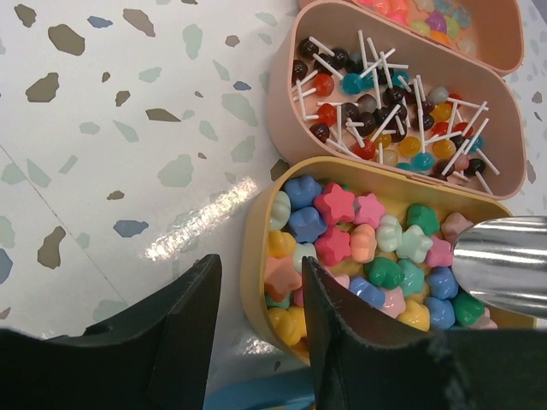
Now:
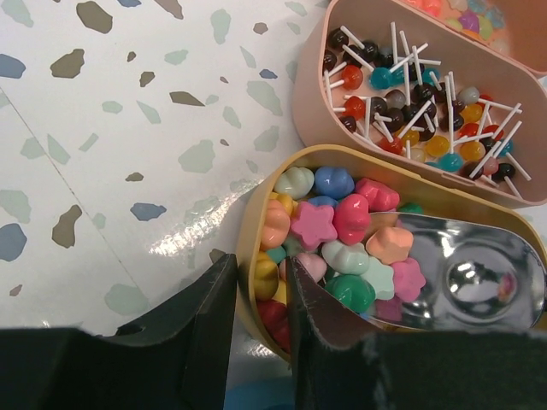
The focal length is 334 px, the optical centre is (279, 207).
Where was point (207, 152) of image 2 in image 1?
[185, 166]
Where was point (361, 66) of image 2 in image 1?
[331, 74]
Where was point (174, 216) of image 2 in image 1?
[157, 231]
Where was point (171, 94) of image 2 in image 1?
[147, 112]
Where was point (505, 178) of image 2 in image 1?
[476, 173]
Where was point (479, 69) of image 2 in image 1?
[445, 70]
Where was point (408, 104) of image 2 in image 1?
[379, 108]
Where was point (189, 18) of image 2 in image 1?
[161, 35]
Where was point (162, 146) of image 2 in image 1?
[141, 163]
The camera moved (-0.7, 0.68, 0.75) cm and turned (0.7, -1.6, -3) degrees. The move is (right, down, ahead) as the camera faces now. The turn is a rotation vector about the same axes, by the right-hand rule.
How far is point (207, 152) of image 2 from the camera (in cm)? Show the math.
Match in image 1: (185, 166)
Lens distortion: small
Corrected for the turn = (185, 166) rotated by (-0.7, 1.6, 3) degrees = (197, 166)
Shift in y = 166 - 152 = 14 px
Pixels from centre = 166 - 207 = -41 px
Depth = (focal length * move down - pixels from centre * move ahead) / shift = (334 * 0.68 - (-41) * 0.75) / 14 = (227.12 - (-30.75)) / 14 = 257.87 / 14 = 18.4 cm
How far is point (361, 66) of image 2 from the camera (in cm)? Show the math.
Match in image 1: (331, 74)
Lens distortion: small
Corrected for the turn = (331, 74) rotated by (-0.7, 1.6, 3) degrees = (347, 81)
Shift in y = 81 - 66 = 15 px
Pixels from centre = 81 - 207 = -126 px
Depth = (focal length * move down - pixels from centre * move ahead) / shift = (334 * 0.68 - (-126) * 0.75) / 15 = (227.12 - (-94.5)) / 15 = 321.62 / 15 = 21.4 cm
